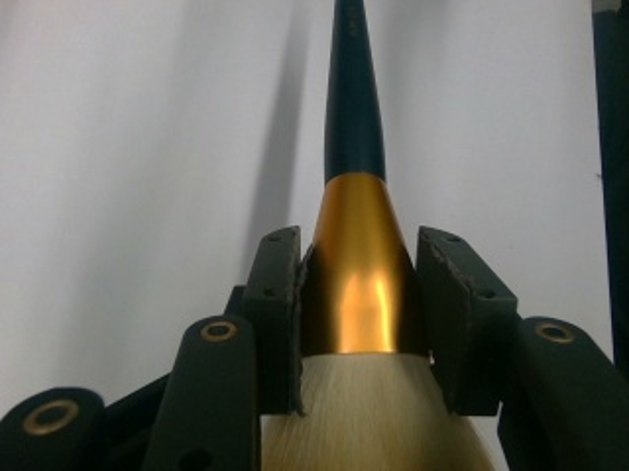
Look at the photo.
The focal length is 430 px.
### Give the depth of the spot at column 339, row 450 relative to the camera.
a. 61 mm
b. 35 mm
a. 61 mm

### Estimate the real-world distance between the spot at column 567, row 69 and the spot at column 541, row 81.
16 mm

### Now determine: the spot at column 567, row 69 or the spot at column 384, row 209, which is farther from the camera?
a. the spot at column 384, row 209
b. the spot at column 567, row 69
b. the spot at column 567, row 69

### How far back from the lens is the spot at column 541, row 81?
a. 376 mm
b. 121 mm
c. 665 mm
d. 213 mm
d. 213 mm

